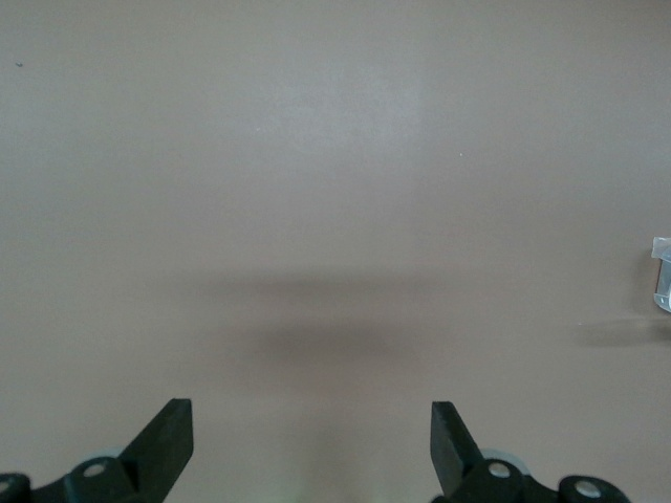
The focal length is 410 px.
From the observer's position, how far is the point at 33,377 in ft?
1.945

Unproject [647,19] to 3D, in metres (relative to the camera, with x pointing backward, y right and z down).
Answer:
(-0.524, 0.400, -0.307)

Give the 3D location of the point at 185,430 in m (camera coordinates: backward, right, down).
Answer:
(-0.146, -0.056, 0.063)

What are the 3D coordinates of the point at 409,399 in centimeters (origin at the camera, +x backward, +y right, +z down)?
(-61.2, 10.7, 21.7)

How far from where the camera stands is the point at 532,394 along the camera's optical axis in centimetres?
61.5

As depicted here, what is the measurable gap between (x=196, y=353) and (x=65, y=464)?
0.278 meters

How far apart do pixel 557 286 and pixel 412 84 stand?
0.352m

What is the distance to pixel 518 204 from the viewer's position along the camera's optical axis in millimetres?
563

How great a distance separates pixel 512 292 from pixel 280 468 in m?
0.442

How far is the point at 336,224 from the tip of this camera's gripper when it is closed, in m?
0.412

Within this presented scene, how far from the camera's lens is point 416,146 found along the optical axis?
1.792ft

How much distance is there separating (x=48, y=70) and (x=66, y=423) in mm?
501

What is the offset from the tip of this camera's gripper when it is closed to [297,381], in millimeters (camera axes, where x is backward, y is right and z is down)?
(-439, -51, 125)

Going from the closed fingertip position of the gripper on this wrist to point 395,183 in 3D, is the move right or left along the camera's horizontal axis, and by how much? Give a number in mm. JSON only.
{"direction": "right", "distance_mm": 88}

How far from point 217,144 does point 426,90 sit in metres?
0.285

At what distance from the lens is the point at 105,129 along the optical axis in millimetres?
534

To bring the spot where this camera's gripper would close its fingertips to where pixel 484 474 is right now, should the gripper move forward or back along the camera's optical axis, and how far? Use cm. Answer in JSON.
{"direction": "back", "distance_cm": 6.1}

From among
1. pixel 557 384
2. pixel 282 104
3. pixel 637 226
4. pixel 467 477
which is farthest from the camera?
pixel 557 384

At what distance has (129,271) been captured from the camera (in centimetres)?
56.9

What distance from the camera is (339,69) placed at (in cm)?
52.7

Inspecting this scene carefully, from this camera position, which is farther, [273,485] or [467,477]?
[273,485]

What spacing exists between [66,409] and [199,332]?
238 mm

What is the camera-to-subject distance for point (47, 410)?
0.602m

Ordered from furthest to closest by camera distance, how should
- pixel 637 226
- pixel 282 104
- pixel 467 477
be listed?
pixel 637 226, pixel 282 104, pixel 467 477

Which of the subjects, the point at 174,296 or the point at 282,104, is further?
the point at 174,296

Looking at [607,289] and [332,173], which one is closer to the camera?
[332,173]

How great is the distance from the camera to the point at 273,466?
0.627 metres
